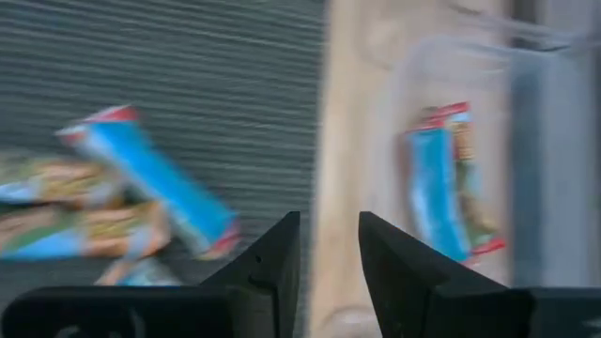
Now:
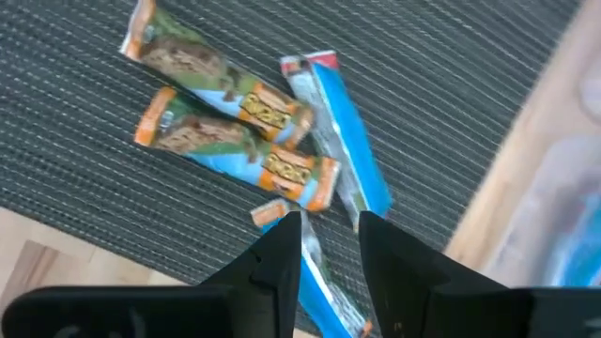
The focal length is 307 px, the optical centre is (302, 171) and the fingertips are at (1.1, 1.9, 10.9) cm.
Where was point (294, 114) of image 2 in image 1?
[97, 175]
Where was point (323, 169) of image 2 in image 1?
[150, 212]
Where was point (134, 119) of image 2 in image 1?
out of view
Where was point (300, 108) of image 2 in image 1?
[102, 167]
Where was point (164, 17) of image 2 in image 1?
out of view
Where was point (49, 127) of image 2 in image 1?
out of view
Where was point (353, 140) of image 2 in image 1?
[167, 176]
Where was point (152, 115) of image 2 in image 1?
out of view
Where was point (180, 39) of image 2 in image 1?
out of view
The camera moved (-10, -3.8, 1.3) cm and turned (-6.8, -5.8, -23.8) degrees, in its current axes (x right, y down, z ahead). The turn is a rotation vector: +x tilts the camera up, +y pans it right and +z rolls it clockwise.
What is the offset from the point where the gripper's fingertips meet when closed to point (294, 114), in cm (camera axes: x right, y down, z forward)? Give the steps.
Same point in image 1: (97, 175)
Lens distortion: small
Corrected for the turn = (97, 175) rotated by (6.8, 5.8, 23.8) degrees = (157, 66)
Disparity in x = 157 − 294 = -137 px
Pixels from centre = 157 − 302 = -145 px
Depth = (focal length × move right − pixels from centre × move ahead) ÷ disparity = (307 × (-10) − (-145) × 1.3) ÷ (-137) = (-3070 − (-188.5)) ÷ (-137) = -2881.5 ÷ (-137) = 21.0 cm
Right of the camera = (x − centre x) × depth ÷ focal length = (294 − 302) × 21.0 ÷ 307 = -0.5 cm
Down from the camera = (y − centre y) × depth ÷ focal length = (114 − 171) × 21.0 ÷ 307 = -3.9 cm
Offset = (right, down, depth) − fingertips = (-0.5, -3.9, 21.0) − (1.1, 1.9, 10.9) = (-1.6, -5.8, 10.1) cm
Between the fingers? no
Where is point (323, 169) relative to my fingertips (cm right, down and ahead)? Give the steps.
Same point in image 1: (150, 212)
Lens distortion: small
Corrected for the turn = (150, 212) rotated by (6.8, 5.8, 23.8) degrees = (190, 120)
Disparity in x = 190 − 323 = -133 px
Pixels from centre = 190 − 302 = -112 px
Depth = (focal length × move right − pixels from centre × move ahead) ÷ disparity = (307 × (-10) − (-112) × 1.3) ÷ (-133) = (-3070 − (-145.6)) ÷ (-133) = -2924.4 ÷ (-133) = 22.0 cm
Right of the camera = (x − centre x) × depth ÷ focal length = (323 − 302) × 22.0 ÷ 307 = 1.5 cm
Down from the camera = (y − centre y) × depth ÷ focal length = (169 − 171) × 22.0 ÷ 307 = -0.1 cm
Offset = (right, down, depth) − fingertips = (1.5, -0.1, 22.0) − (1.1, 1.9, 10.9) = (0.4, -2.0, 11.1) cm
Between the fingers? no
